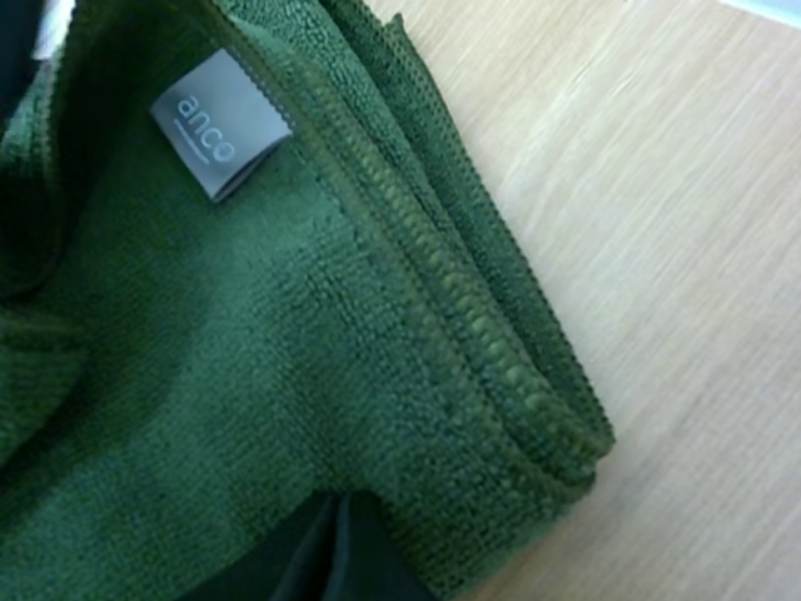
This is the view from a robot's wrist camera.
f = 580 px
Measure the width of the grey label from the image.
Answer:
25 mm
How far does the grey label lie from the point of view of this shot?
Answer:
132 mm
